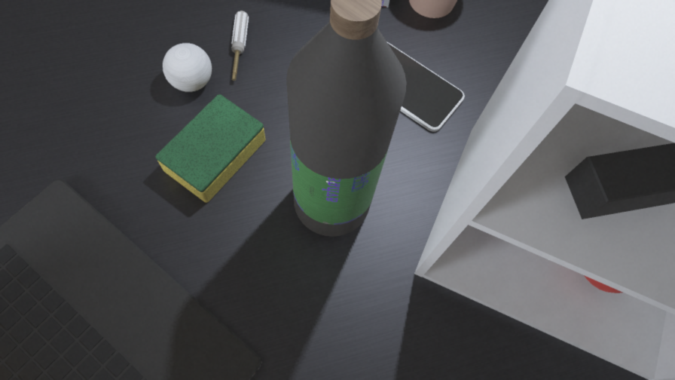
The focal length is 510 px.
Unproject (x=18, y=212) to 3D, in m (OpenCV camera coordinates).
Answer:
(-0.343, 0.025, 0.544)

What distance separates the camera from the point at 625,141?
1.388ft

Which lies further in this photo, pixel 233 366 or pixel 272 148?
pixel 272 148

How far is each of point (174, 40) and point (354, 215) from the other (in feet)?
1.15

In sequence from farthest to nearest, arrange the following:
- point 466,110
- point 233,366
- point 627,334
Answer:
point 466,110 → point 627,334 → point 233,366

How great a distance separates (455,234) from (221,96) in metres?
0.32

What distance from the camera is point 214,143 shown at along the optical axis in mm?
563

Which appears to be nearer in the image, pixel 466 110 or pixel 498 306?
pixel 498 306

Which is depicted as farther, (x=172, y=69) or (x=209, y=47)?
(x=209, y=47)

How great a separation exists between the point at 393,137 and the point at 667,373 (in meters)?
0.38

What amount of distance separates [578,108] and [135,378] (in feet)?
1.56

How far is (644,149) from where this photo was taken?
0.38 metres

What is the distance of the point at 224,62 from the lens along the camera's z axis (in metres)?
0.65

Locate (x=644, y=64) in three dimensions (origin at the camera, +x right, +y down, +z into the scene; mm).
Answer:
(144, -59, 238)

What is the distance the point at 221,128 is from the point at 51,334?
0.883 feet

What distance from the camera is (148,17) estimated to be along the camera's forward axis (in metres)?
0.67

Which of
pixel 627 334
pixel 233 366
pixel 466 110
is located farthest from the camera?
pixel 466 110

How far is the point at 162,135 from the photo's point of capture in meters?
0.60

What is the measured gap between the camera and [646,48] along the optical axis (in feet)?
0.79

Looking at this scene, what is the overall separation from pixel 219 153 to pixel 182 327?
18.7cm

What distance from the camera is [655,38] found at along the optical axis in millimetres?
244

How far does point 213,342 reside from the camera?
502 mm

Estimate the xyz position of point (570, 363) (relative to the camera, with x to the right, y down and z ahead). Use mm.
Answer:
(243, 180, 526)
